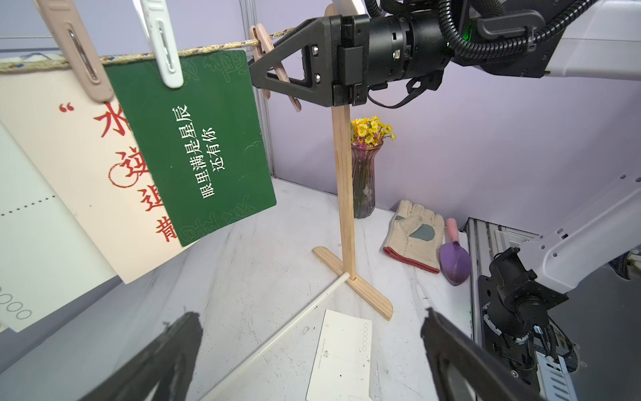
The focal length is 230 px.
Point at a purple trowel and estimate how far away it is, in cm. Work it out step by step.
Pixel: (455, 256)
Opposite edges: (440, 253), (465, 250)
Size in the image = sqrt((465 - 440)**2 + (253 - 250)**2) = 25 px
True size ~ 6.0 cm
Distance from the camera = focal length * true size / size in the image = 230 * 6.0 / 25 = 55.2 cm
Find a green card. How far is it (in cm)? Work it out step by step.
Pixel: (194, 126)
Opposite edges: (143, 157), (256, 109)
Size in the image = sqrt((256 - 143)**2 + (157 - 109)**2) = 123 px
True size ~ 10.8 cm
Distance from the camera = focal length * true size / size in the image = 230 * 10.8 / 123 = 20.2 cm
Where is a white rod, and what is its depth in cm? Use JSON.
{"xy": [292, 323], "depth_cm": 43.4}
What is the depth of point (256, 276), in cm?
52.6
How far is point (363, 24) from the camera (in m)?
0.179
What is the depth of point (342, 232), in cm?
45.6
